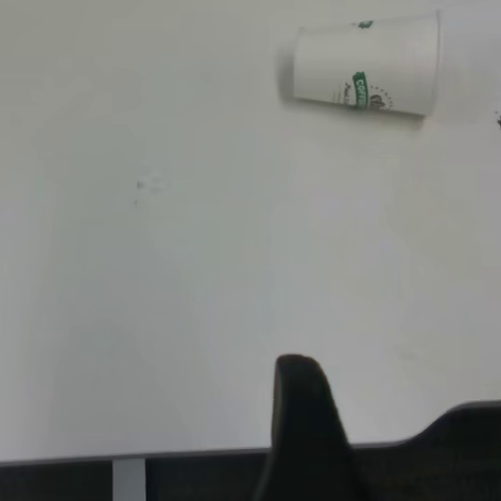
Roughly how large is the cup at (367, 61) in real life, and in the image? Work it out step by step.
Actual size ≈ 11.8 cm
Edge pixels: (294, 59), (438, 63)
Apparent size = √((438 - 294)² + (63 - 59)²) = 144 px
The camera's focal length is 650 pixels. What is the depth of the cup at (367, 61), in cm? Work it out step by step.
Depth = focal length · actual size / apparent size = 650 · 11.8 / 144 = 53.3 cm
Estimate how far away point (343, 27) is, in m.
0.579
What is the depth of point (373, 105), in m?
0.584
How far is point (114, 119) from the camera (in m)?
0.612
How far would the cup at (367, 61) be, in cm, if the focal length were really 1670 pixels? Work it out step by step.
Depth = focal length · actual size / apparent size = 1670 · 11.8 / 144 = 136.8 cm
